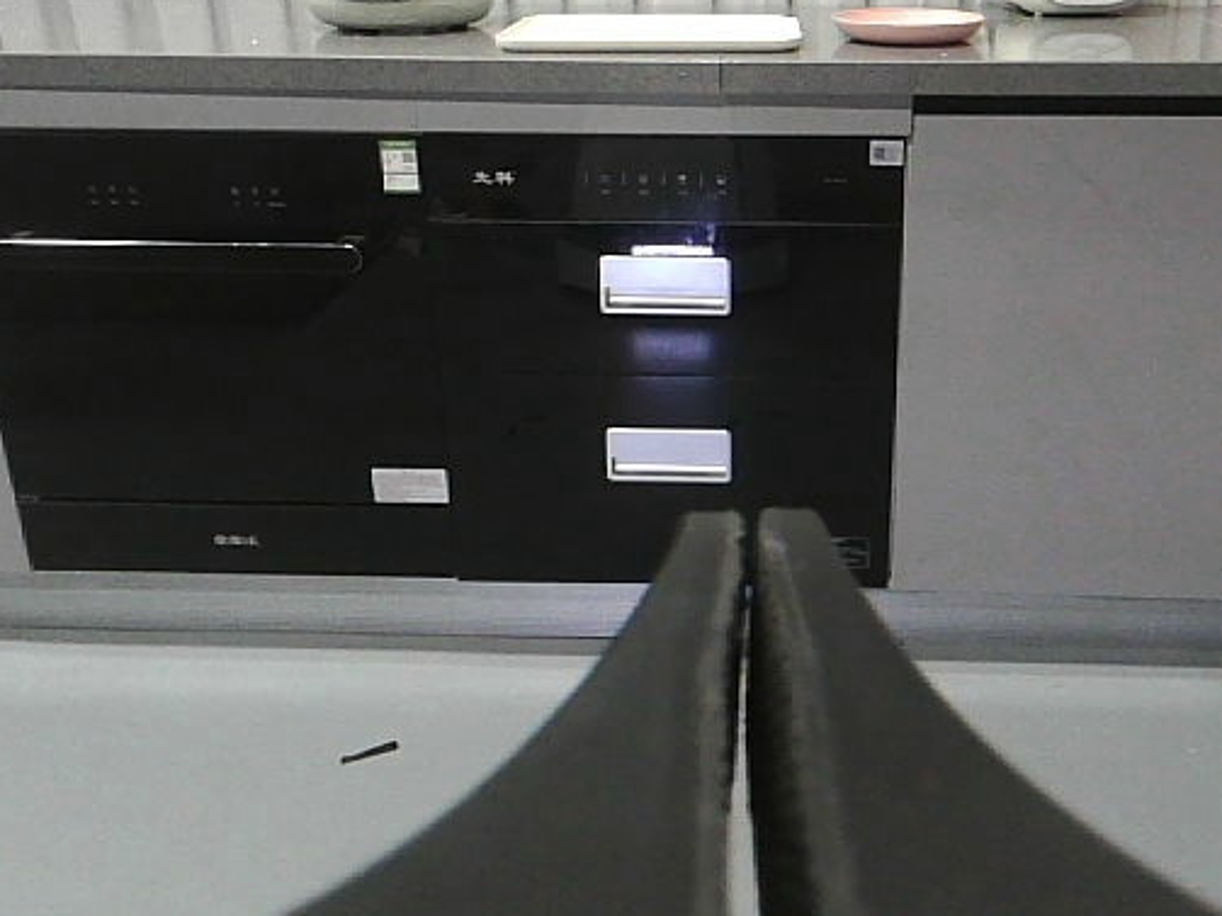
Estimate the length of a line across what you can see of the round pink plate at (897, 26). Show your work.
True size ≈ 16.8 cm
Edges: (841, 26), (977, 26)
Size in pixels = 977 - 841 = 136 px
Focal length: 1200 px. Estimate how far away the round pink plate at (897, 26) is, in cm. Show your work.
Depth = focal length * true size / size in pixels = 1200 * 16.8 / 136 = 148.2 cm
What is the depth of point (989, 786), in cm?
7.2
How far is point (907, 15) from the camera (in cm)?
163.1
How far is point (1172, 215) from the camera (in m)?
1.427
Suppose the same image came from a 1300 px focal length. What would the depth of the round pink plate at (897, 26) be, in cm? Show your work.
Depth = focal length * true size / size in pixels = 1300 * 16.8 / 136 = 160.6 cm
